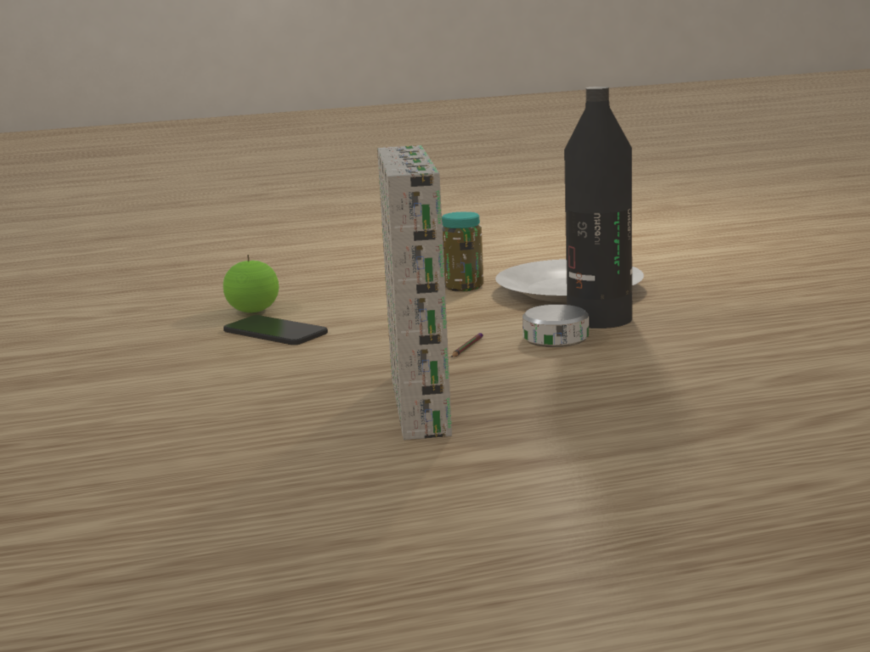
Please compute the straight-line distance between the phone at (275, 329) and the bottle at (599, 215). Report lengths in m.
Roughly 0.46 m.
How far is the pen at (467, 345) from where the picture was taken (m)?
Approximately 1.52 m.
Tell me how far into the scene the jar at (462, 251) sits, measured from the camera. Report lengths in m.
1.77 m.
